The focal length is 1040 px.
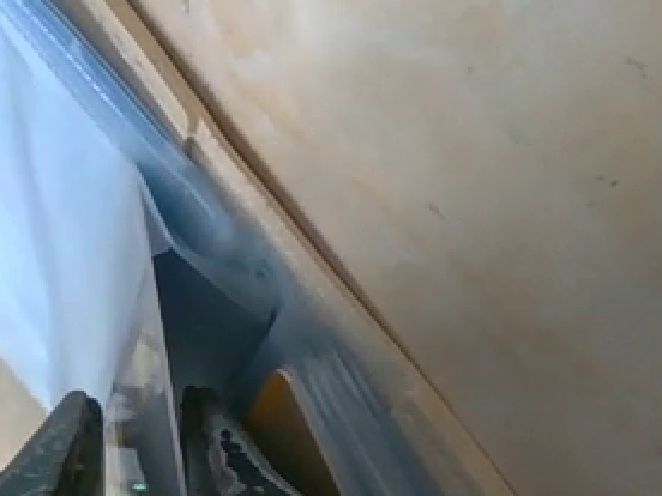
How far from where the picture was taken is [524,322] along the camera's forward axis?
10.4 cm

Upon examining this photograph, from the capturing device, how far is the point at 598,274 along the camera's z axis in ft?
0.313

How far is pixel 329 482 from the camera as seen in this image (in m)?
0.126

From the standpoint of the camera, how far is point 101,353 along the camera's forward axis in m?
0.157

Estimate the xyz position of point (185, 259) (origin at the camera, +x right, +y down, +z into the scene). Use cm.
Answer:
(-1.9, 0.2, 13.3)

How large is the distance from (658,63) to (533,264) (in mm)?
24

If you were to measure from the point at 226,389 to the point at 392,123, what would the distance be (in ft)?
0.164

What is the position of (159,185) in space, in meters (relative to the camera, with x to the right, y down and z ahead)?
(-0.023, -0.008, 0.136)

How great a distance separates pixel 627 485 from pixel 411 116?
4.1 cm

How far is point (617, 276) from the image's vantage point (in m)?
0.094

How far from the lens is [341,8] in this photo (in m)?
0.108

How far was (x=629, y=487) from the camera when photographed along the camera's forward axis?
101 millimetres

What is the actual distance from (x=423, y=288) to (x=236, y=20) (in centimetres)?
3.9

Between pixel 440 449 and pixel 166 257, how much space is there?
0.141 ft

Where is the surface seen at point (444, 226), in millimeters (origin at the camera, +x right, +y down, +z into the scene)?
(11, -2, 108)

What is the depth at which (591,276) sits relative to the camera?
96mm

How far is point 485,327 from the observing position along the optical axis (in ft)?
0.357

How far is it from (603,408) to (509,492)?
1.9 cm
